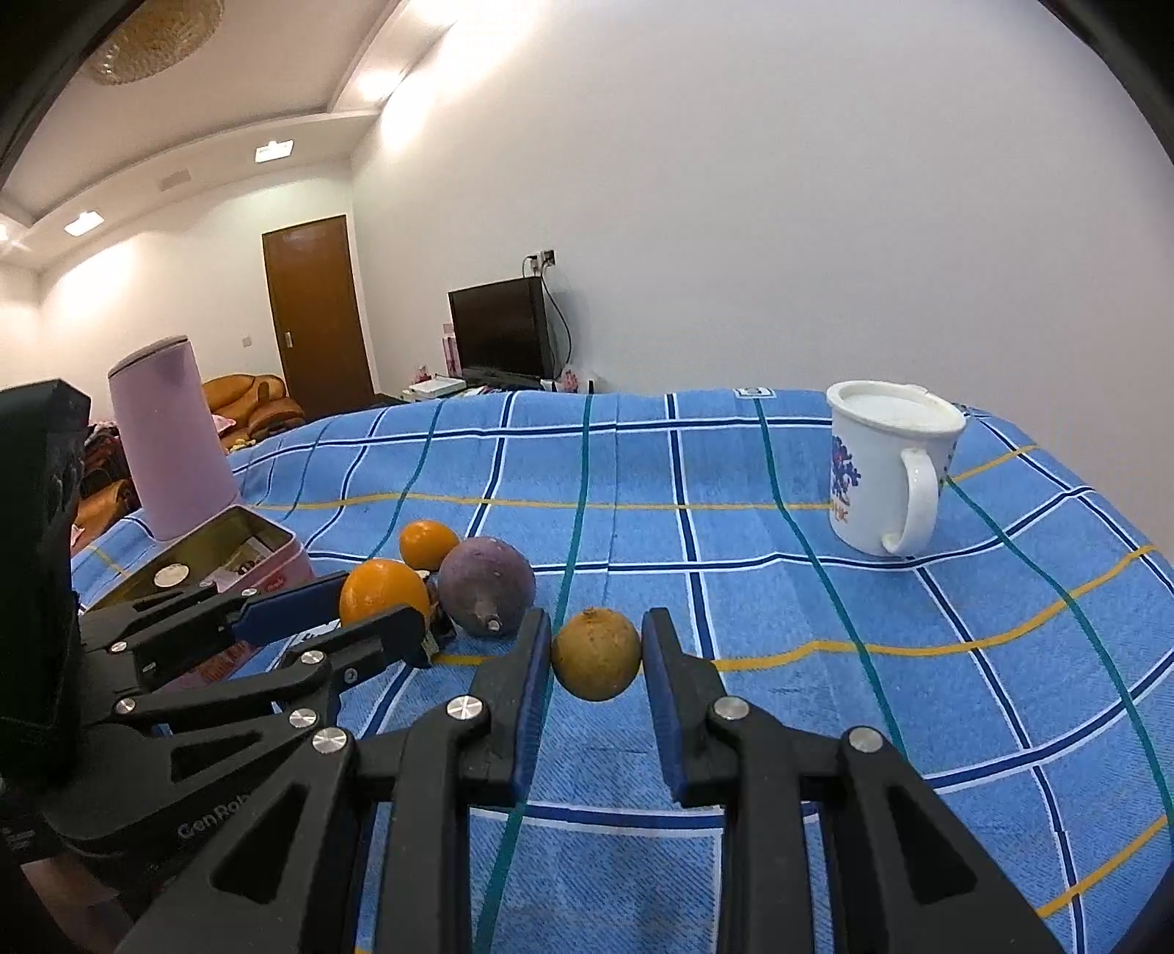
**Question:** What's the minimum gripper opening that fits around the small brown-yellow round fruit near 596,647?
**Answer:** My estimate is 0.025 m.

**Question:** What is the distance between the orange near 425,541 and the dark purple round fruit near 486,581, measured point to point?
**Answer:** 0.095 m or so.

